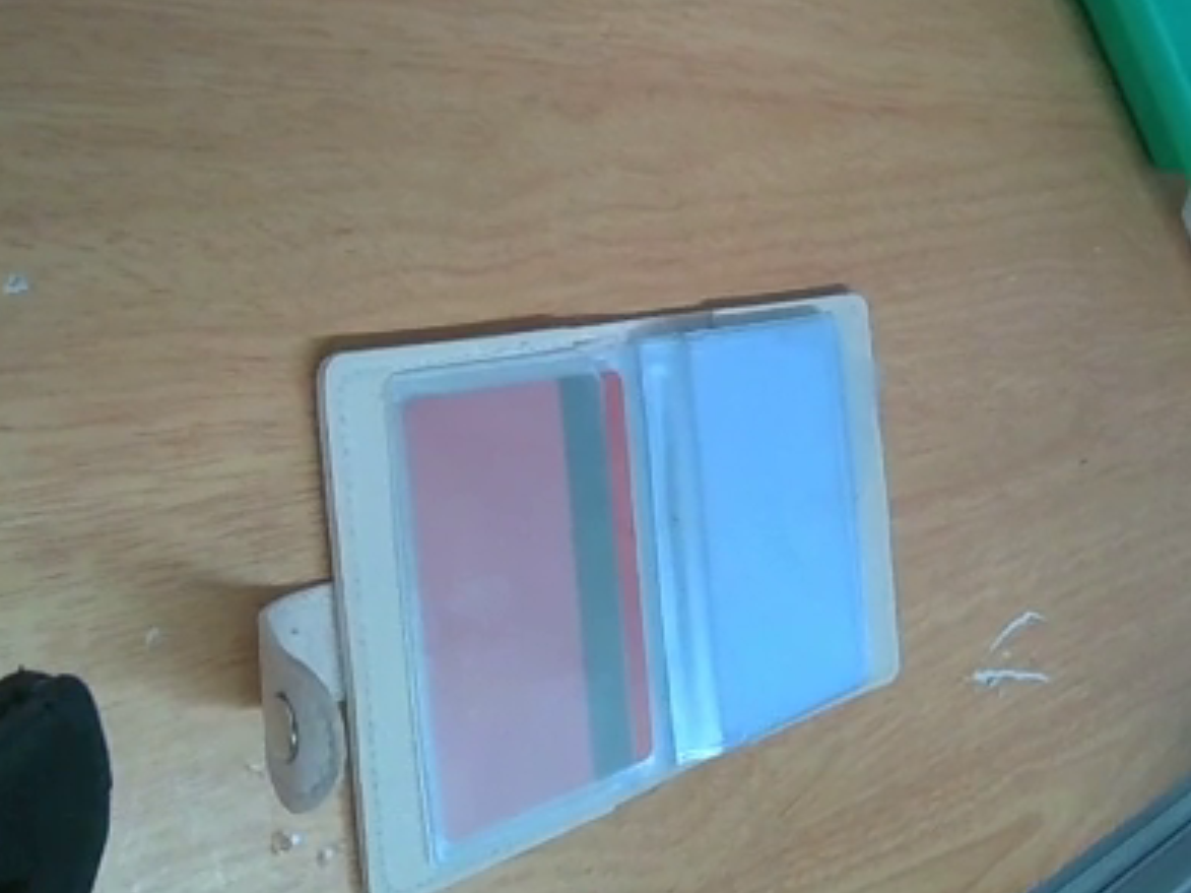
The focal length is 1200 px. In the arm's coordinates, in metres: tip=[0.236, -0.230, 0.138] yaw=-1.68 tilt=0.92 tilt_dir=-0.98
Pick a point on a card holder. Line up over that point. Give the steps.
Card holder: pixel (610, 531)
Where the gripper would land: (85, 579)
Gap right in the image ~ 0.103 m
Gap up in the image ~ 0.003 m
Image right, in the arm's axes = (cos(yaw), sin(yaw)) = (cos(-1.68), sin(-1.68)) = (-0.109, -0.994)
Image up, in the arm's axes = (-sin(yaw), cos(yaw)) = (0.994, -0.109)
Move = gap right * image right + gap up * image up = 0.103 * (-0.109, -0.994) + 0.003 * (0.994, -0.109) = (-0.008, -0.103) m
New position = tip + move = (0.236, -0.230) + (-0.008, -0.103) = (0.228, -0.333) m
Distance to move = sqrt((-0.008)**2 + (-0.103)**2) = 0.103 m
Already lined up (within 0.02 m)? 0.103 >= 0.02, so no
